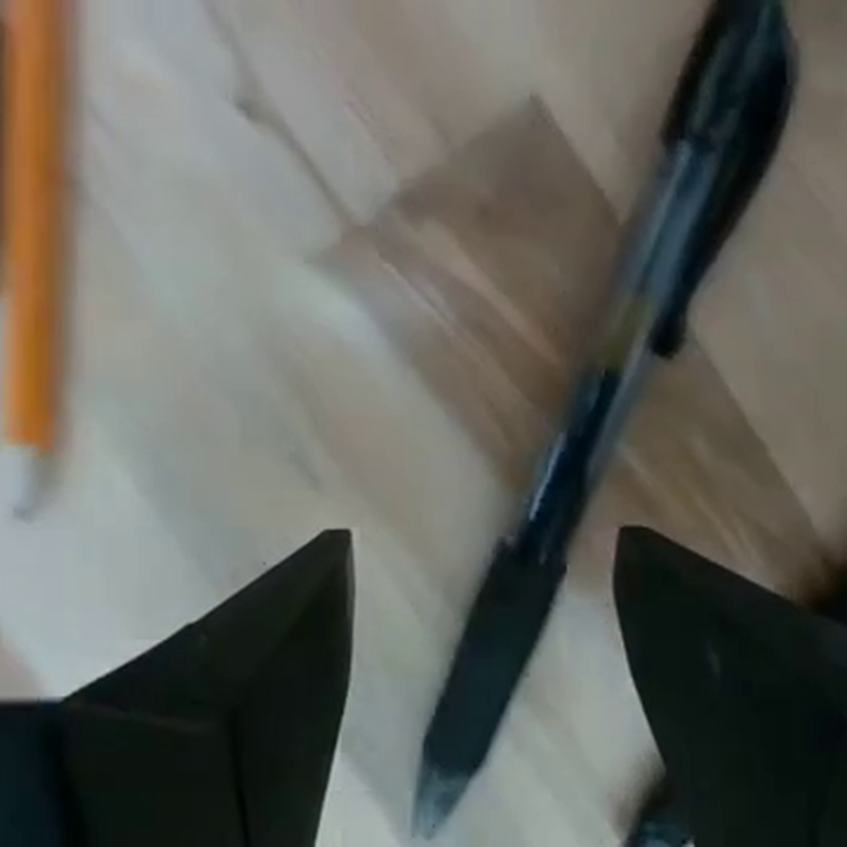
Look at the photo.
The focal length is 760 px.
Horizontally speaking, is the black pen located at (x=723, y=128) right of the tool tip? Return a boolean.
true
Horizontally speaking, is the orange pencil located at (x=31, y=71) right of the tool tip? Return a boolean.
false
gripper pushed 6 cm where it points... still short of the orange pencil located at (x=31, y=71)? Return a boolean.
false
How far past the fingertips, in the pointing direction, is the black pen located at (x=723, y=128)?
around 0.6 cm
